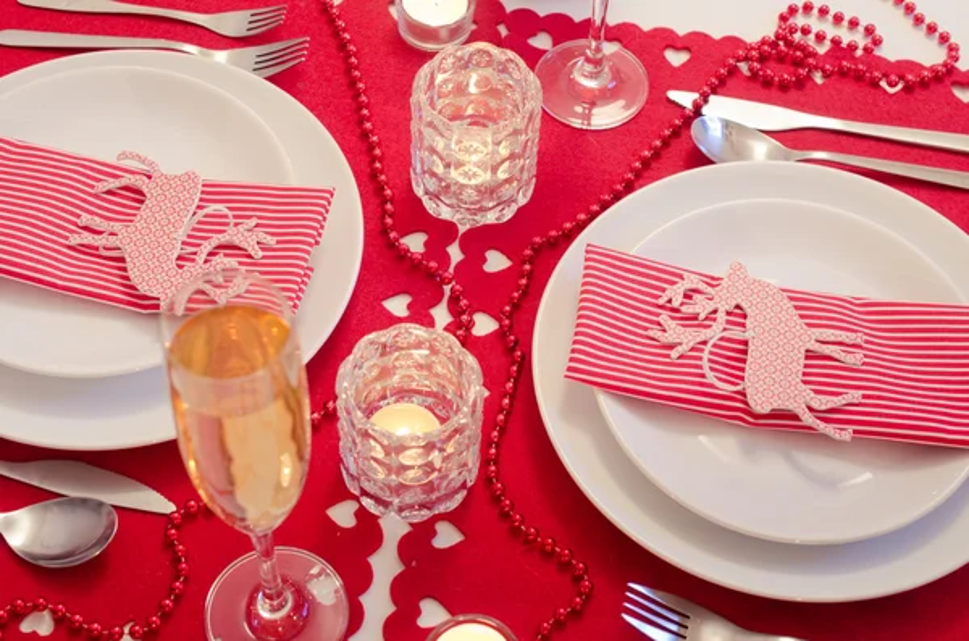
Prompt: Would the wine glass base at (x=590, y=94) go between two walls 5 in apart?
Response: yes

Prompt: Would the glass votive holder at (x=409, y=422) go between two walls 2 in apart?
Response: no

Prompt: the glass votive holder at (x=409, y=422) vs the wine glass base at (x=590, y=94), which is further away
Response: wine glass base

Prompt: Next: overall length of the reindeer paper cutout at (x=763, y=344). Measure in inches. Just the number.
Response: 4.5

